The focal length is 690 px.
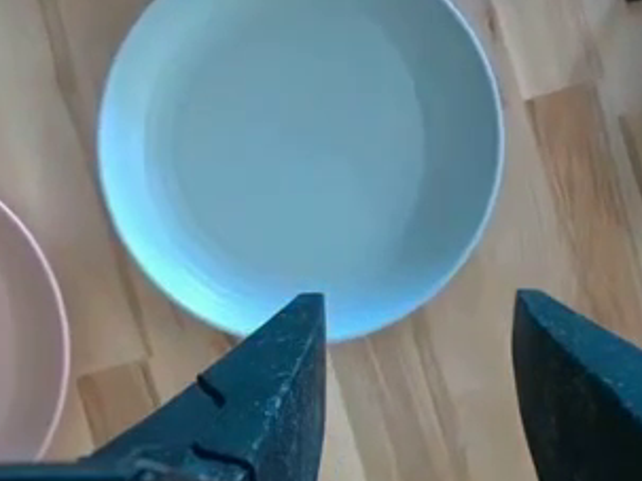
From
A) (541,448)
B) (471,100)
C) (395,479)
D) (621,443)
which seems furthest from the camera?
(395,479)

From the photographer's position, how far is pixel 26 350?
0.374m

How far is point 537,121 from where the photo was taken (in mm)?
347

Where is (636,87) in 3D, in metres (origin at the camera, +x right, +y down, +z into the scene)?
(0.163, -0.079, 0.342)

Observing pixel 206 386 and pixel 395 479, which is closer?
pixel 206 386

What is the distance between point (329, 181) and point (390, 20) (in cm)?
8.8

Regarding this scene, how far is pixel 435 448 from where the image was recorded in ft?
1.172

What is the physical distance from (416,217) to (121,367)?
0.173 m

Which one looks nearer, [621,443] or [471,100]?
[621,443]

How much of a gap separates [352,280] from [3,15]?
23.4 centimetres

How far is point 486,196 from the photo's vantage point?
325mm

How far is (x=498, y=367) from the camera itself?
13.90 inches

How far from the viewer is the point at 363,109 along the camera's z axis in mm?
353

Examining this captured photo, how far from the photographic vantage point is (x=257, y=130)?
0.358m

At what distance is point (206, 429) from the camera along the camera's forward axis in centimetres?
6.5

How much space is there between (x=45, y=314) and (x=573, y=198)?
11.10 inches

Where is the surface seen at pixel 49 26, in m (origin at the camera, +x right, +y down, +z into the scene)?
(-0.144, -0.114, 0.368)

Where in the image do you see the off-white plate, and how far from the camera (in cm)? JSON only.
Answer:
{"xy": [301, 136], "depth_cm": 35.6}
